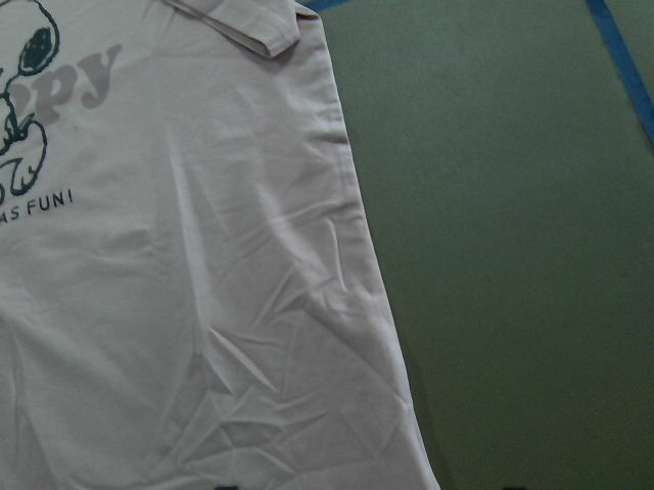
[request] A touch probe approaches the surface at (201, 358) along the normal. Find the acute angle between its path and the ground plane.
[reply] ~89°
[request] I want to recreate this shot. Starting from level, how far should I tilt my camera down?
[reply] ~73°
